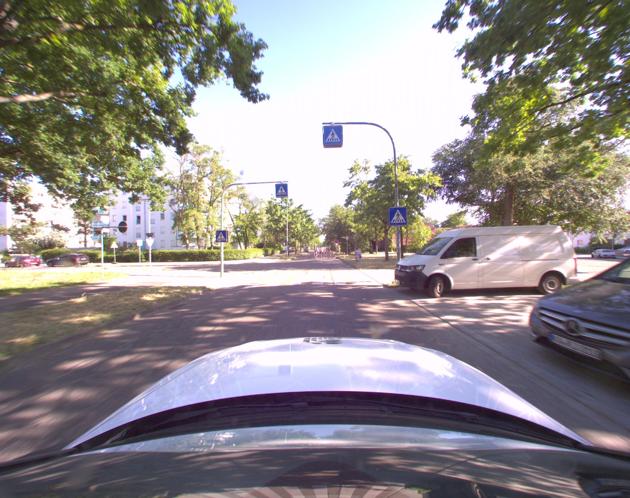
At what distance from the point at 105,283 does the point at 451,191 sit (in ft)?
83.9

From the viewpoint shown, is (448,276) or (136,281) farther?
(136,281)

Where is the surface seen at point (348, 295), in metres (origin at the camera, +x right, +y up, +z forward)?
(0.92, -1.50, 7.53)

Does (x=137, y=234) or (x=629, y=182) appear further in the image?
(x=137, y=234)

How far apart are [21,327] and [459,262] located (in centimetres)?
1049

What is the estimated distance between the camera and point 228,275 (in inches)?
612

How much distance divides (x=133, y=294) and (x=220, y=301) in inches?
135

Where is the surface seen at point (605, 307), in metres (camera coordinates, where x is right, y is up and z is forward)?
(3.14, -0.65, 2.59)

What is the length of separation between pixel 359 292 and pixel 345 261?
57.8ft

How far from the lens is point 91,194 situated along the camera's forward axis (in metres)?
17.2

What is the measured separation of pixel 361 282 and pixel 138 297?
26.4ft

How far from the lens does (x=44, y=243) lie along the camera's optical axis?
137ft

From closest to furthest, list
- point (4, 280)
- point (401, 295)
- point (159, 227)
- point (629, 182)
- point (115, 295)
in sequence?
1. point (401, 295)
2. point (115, 295)
3. point (4, 280)
4. point (629, 182)
5. point (159, 227)

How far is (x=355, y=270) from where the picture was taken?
632 inches

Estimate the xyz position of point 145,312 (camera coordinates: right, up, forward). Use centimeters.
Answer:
(-480, -176, 652)

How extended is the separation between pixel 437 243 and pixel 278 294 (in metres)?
5.47

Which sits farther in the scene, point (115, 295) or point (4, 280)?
point (4, 280)

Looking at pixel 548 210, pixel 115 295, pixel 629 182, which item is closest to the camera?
pixel 115 295

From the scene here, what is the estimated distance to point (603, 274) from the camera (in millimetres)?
3437

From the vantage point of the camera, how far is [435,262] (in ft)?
23.4

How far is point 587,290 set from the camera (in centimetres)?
297

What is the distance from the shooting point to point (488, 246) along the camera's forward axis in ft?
23.5

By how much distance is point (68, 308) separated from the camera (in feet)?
19.9
